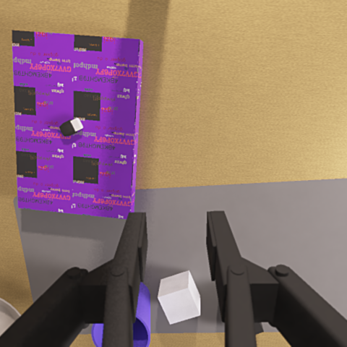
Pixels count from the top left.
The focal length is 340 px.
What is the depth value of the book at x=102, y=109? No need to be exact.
44 cm
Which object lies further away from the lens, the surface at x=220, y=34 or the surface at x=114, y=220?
the surface at x=114, y=220
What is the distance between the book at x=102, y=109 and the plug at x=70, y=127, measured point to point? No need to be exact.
5 cm
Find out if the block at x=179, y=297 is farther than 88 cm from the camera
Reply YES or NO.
NO
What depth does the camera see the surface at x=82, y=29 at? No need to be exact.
44 cm
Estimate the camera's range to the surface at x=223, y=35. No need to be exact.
43 cm
